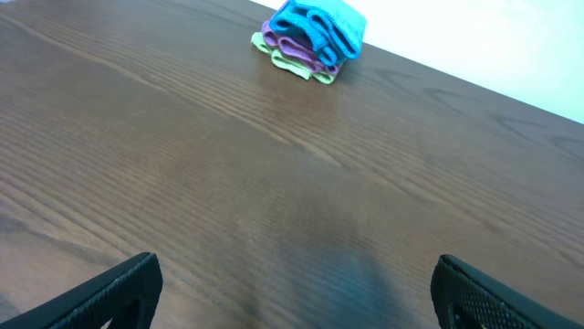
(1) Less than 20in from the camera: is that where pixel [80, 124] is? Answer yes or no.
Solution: Yes
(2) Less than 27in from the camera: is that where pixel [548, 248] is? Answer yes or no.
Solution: Yes
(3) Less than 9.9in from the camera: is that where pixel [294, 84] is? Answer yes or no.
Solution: No
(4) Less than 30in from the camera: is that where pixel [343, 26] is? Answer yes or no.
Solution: Yes
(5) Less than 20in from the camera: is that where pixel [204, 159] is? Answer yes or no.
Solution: Yes
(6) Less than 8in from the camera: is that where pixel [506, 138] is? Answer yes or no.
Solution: No
